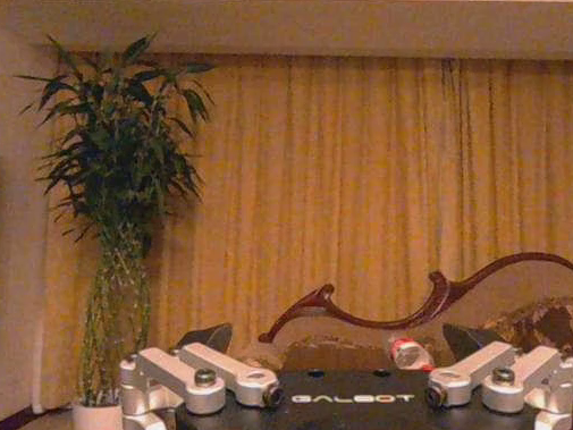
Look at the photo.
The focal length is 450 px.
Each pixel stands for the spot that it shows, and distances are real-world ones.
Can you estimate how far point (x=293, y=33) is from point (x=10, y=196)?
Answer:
1.86 metres
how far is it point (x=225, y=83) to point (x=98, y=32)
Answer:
0.77 metres
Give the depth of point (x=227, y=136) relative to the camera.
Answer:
2.93 metres
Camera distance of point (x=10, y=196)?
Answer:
2.63 metres
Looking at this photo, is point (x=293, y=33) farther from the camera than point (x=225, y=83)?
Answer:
no
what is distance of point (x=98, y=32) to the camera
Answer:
2.64 metres
